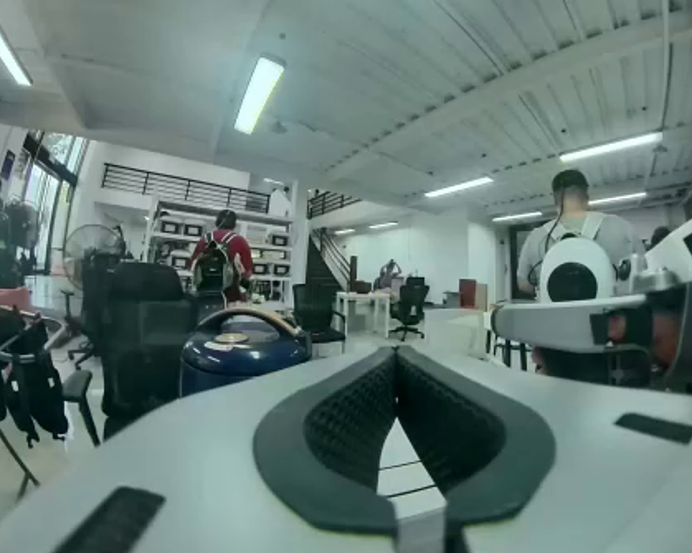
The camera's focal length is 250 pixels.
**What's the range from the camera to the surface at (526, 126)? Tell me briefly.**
Relative to the camera, the surface at (526, 126) sits at a depth of 2.1 m.

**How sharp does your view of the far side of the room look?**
Somewhat soft and hazy

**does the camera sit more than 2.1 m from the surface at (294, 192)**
yes

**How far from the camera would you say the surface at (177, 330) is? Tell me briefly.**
The depth of the surface at (177, 330) is 1.2 m.

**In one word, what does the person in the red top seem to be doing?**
Standing

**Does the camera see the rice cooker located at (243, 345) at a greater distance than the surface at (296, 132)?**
no

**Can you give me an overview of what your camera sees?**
I see a large white room with a ribbed ceiling, shelving, a dark staircase, desks and black office chairs. A person in red with a backpack stands near the shelves, and another in a light grey shirt with a white pack stands on the right, both facing away from me. Close to me are a dark, textured gripper and a rounded dark blue appliance with a handle.

